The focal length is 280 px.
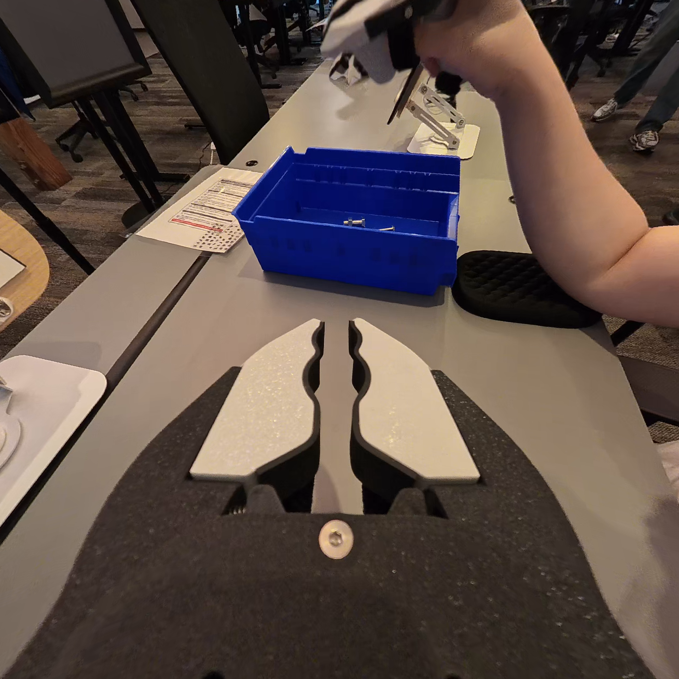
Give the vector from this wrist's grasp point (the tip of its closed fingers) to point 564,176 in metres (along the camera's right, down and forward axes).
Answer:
(0.236, -0.162, 0.153)

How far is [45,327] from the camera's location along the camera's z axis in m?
0.40

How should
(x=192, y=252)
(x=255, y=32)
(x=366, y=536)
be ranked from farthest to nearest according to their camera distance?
1. (x=255, y=32)
2. (x=192, y=252)
3. (x=366, y=536)

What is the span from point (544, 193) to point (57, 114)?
4973 millimetres

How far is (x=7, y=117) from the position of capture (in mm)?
659

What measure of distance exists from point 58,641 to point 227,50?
148.3cm

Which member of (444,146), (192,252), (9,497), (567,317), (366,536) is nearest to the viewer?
(366,536)

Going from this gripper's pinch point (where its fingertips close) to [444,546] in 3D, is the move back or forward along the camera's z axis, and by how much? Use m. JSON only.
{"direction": "back", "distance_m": 0.096}

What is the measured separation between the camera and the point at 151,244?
0.51 m

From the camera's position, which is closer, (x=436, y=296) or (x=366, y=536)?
(x=366, y=536)

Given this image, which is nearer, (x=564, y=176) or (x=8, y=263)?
(x=8, y=263)

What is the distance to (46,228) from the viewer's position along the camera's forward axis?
2.629 ft

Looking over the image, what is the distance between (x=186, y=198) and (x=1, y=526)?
1.887ft

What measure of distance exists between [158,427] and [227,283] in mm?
224

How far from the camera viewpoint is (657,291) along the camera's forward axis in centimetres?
30.2

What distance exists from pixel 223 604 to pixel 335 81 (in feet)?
5.20

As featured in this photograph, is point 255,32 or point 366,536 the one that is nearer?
point 366,536

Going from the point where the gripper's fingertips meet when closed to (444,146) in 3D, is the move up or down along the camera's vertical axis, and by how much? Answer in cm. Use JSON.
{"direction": "up", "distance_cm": 50.4}

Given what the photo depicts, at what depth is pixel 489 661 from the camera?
3.8cm

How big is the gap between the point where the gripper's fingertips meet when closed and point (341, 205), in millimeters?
454

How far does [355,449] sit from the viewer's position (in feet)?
0.24

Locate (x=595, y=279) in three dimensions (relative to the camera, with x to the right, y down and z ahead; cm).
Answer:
(30.4, -7.1, 33.9)

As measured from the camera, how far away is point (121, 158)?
1.52 m

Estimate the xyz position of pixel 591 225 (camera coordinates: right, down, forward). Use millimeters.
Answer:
(276, -125, 312)

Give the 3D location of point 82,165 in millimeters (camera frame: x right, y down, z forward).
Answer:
(-2180, -1477, 2421)

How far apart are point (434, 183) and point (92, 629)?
0.55 meters

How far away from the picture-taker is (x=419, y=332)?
0.37 metres
